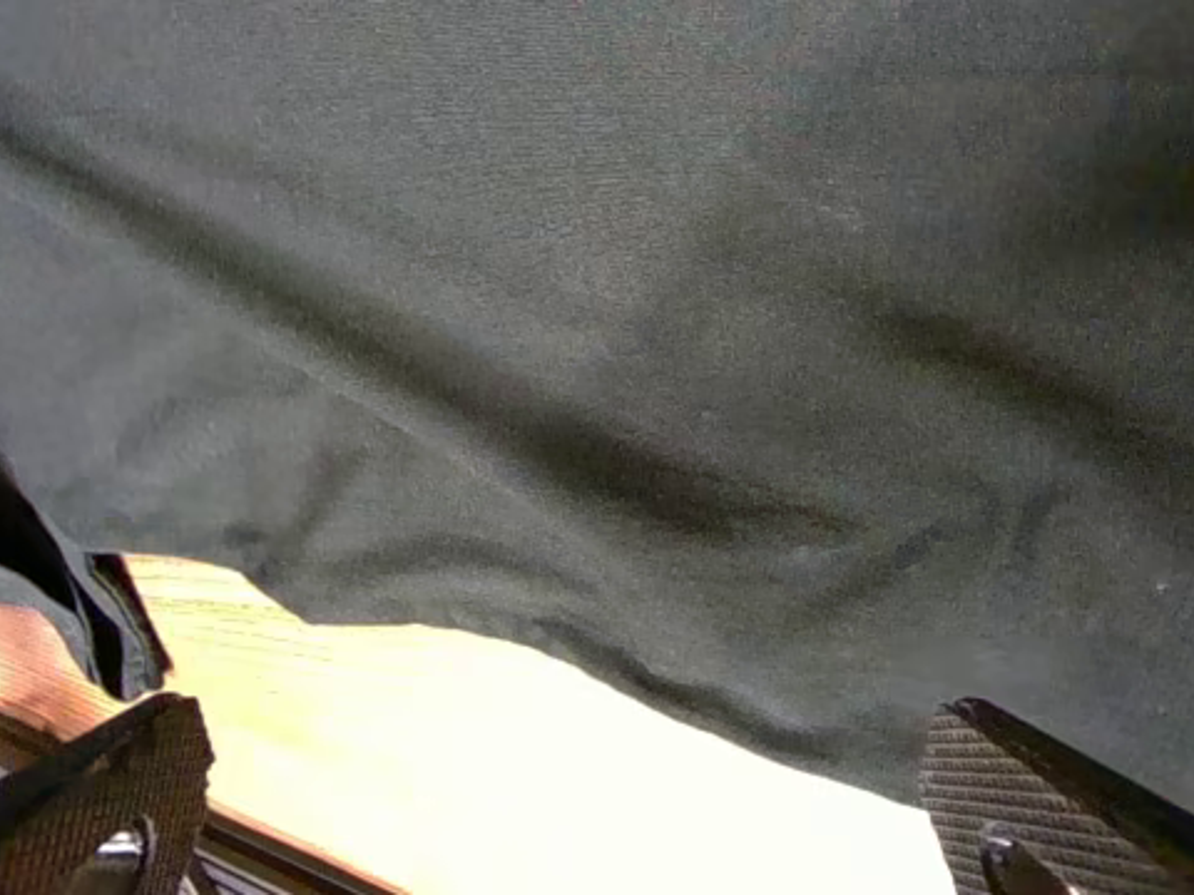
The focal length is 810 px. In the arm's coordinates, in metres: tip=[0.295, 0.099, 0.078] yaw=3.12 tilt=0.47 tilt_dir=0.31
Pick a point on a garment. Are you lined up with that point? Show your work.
Garment: pixel (747, 349)
Spot straight below the gripper: (757, 405)
Offset right in the image: about -0.003 m
Offset up in the image: about 0.012 m
Image right, in the arm's axes = (cos(yaw), sin(yaw)) = (cos(3.12), sin(3.12)) = (-1.000, 0.022)
Image up, in the arm's axes = (-sin(yaw), cos(yaw)) = (-0.022, -1.000)
Move = offset right * image right + offset up * image up = -0.003 * (-1.000, 0.022) + 0.012 * (-0.022, -1.000) = (0.003, -0.012) m
Goal = tip + move = (0.295, 0.099) + (0.003, -0.012) = (0.298, 0.087) m
Distance to move = sqrt(0.003^2 + (-0.012)^2) = 0.012 m
Lined up (within 0.02 m)? 0.012 < 0.02, so yes
